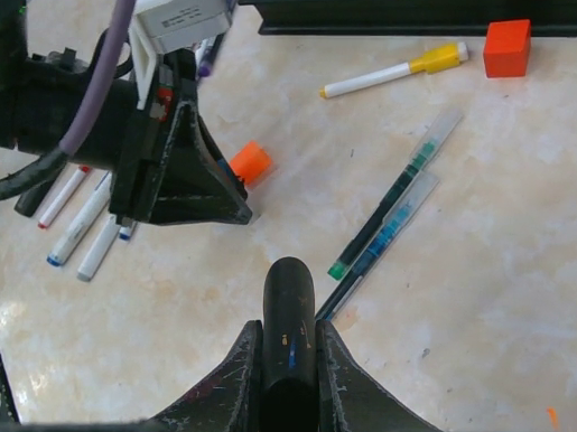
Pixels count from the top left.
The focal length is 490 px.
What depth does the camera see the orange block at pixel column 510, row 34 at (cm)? About 30.9 centimetres.
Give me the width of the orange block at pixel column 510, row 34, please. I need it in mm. Best guess: 27 millimetres.
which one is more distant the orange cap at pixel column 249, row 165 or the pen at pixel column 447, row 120 The more distant is the orange cap.
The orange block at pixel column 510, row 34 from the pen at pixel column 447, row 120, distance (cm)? Roughly 6.4 centimetres.
